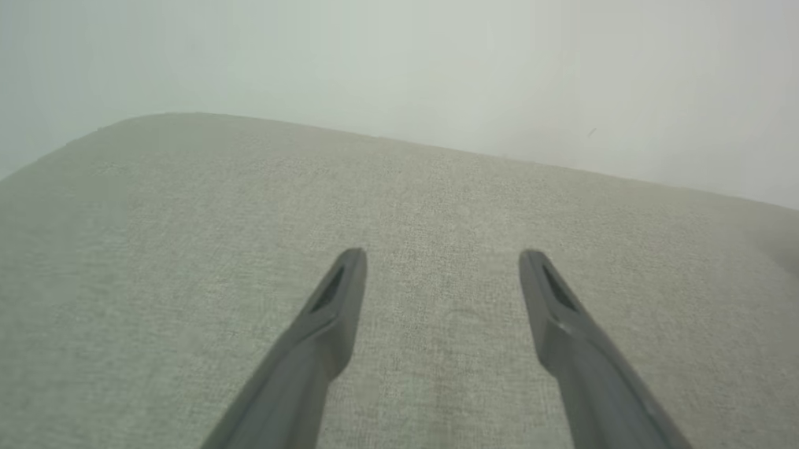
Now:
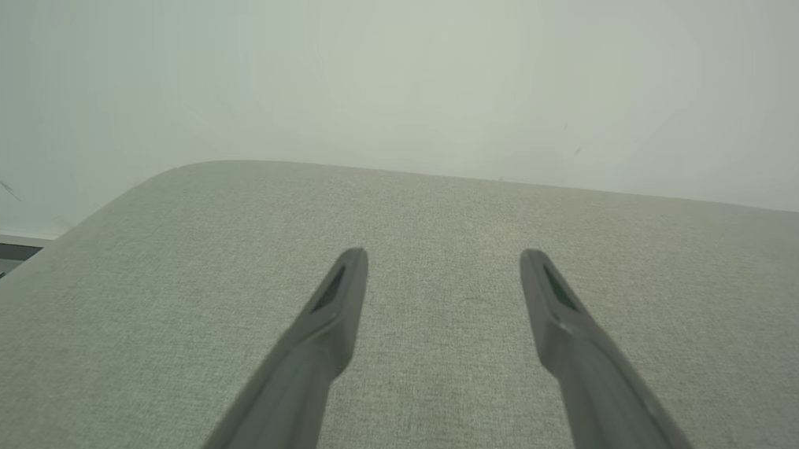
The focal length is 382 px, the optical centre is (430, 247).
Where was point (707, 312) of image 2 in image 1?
[750, 343]
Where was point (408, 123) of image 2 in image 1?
[405, 83]
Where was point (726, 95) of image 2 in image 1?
[766, 78]
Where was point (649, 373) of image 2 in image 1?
[681, 426]
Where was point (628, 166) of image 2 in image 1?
[648, 150]
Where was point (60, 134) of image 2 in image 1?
[13, 72]
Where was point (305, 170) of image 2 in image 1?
[277, 129]
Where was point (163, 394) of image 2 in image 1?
[32, 424]
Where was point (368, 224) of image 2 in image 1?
[341, 201]
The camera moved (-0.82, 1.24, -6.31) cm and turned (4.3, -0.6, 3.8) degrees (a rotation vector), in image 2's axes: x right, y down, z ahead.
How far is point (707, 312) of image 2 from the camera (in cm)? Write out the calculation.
Same point in image 1: (750, 343)
Lens distortion: too large to triangulate
Depth by eye ≈ 27.9 cm
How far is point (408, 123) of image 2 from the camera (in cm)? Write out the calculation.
Same point in image 1: (405, 83)
Lens distortion: small
Without the rotation = (405, 83) rotated by (-4.3, 0.6, -3.8) degrees = (400, 118)
Shift in x = 400 − 408 = -8 px, too small to triangulate
Depth by eye ≈ 62.6 cm
